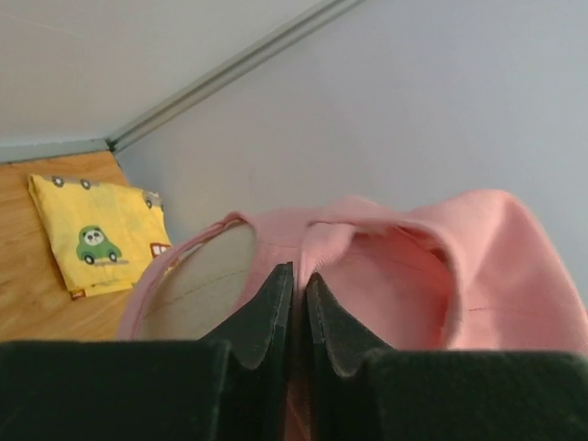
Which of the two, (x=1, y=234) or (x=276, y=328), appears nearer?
(x=276, y=328)

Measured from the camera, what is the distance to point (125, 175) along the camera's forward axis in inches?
33.44

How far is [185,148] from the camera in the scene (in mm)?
814

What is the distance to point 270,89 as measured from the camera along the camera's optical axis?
756 millimetres

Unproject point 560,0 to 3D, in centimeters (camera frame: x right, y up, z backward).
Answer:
(42.5, 35.1, -64.0)

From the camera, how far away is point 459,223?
0.172 meters

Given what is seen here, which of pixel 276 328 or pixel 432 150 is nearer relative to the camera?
pixel 276 328

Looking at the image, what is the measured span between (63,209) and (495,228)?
0.584 metres

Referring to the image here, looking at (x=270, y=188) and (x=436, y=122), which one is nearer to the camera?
(x=436, y=122)

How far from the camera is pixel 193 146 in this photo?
80.9 centimetres

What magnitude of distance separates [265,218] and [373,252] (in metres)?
0.046

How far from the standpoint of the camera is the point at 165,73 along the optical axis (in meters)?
0.641

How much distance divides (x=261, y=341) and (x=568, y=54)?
0.790 meters

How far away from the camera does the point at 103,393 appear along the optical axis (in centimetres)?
3.2

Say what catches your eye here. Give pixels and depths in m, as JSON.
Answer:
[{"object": "pink hat", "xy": [481, 265], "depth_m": 0.178}]

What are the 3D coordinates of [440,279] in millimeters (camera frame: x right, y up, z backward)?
(60, -24, -166)

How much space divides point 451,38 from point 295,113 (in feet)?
0.969

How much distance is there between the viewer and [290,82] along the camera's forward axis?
747 millimetres
